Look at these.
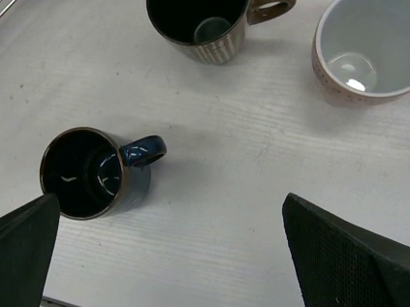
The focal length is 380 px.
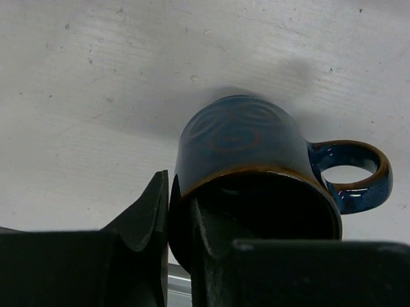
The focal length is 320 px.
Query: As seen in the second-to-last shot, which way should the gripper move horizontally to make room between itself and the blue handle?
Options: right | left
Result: right
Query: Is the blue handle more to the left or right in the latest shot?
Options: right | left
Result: right
